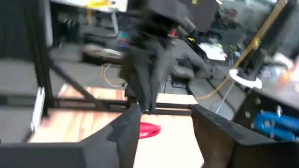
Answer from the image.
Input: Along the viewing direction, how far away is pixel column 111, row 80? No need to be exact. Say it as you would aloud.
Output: Eight feet.
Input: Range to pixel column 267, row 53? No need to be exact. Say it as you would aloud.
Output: Six feet.
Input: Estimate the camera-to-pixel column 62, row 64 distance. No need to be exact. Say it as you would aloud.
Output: Eight feet.
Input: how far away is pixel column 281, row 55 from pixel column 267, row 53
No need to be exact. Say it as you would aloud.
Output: Ten feet.
